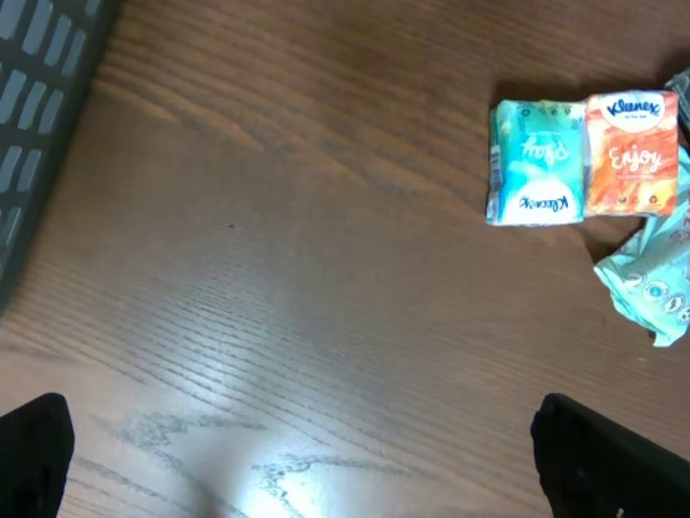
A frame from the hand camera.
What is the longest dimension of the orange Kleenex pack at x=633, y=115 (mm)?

73mm

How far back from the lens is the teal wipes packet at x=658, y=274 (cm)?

28.3cm

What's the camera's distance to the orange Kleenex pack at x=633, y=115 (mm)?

281mm

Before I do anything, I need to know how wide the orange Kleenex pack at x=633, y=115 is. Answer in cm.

5.1cm

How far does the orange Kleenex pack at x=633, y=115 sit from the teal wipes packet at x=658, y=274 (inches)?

3.8in

